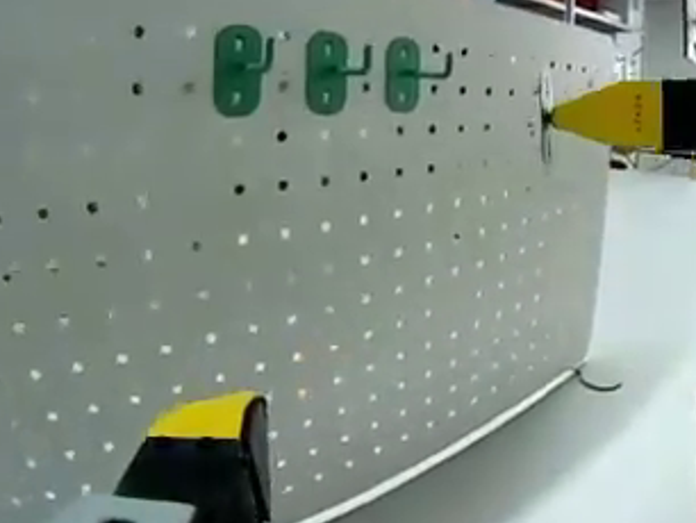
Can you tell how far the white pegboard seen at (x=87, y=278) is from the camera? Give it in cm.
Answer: Roughly 21.2 cm.
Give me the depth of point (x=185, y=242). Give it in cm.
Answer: 23.5 cm or so.
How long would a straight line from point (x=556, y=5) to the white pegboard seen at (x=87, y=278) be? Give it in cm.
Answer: Around 353.6 cm, point to point.
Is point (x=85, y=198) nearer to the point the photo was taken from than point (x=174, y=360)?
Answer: Yes.
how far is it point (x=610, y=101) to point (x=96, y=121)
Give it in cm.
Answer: Somewhere around 21.9 cm.
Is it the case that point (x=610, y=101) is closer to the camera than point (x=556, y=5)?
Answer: Yes.
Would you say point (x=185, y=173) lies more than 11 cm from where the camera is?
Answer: Yes.
